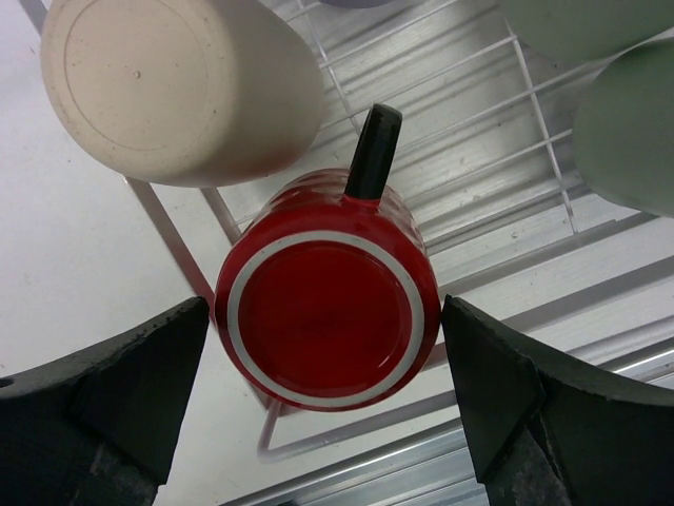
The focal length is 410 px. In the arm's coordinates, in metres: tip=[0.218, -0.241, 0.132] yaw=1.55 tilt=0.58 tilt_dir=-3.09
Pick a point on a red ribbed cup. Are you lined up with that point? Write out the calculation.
Red ribbed cup: pixel (326, 322)
Going straight down, the gripper lands at: (321, 324)
Error right in the image ≈ 0.003 m
Error up in the image ≈ 0.004 m
Image right, in the arm's axes = (cos(yaw), sin(yaw)) = (cos(1.55), sin(1.55)) = (0.021, 1.000)
Image up, in the arm's axes = (-sin(yaw), cos(yaw)) = (-1.000, 0.021)
Move = error right × image right + error up × image up = 0.003 × (0.021, 1.000) + 0.004 × (-1.000, 0.021) = (-0.004, 0.003) m
Target = tip + move = (0.218, -0.241) + (-0.004, 0.003) = (0.214, -0.238) m
Length of the move = √((-0.004)² + 0.003²) = 0.005 m
Lined up (within 0.02 m)? 0.005 < 0.02, so yes
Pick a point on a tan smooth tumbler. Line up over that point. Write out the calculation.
Tan smooth tumbler: pixel (179, 84)
Going straight down, the gripper lands at: (321, 324)
Error right in the image ≈ -0.032 m
Error up in the image ≈ 0.076 m
Image right, in the arm's axes = (cos(yaw), sin(yaw)) = (cos(1.55), sin(1.55)) = (0.021, 1.000)
Image up, in the arm's axes = (-sin(yaw), cos(yaw)) = (-1.000, 0.021)
Move = error right × image right + error up × image up = -0.032 × (0.021, 1.000) + 0.076 × (-1.000, 0.021) = (-0.077, -0.030) m
Target = tip + move = (0.218, -0.241) + (-0.077, -0.030) = (0.141, -0.271) m
Length of the move = √((-0.077)² + (-0.030)²) = 0.083 m
Already lined up (within 0.02 m)? 0.083 ≥ 0.02, so no
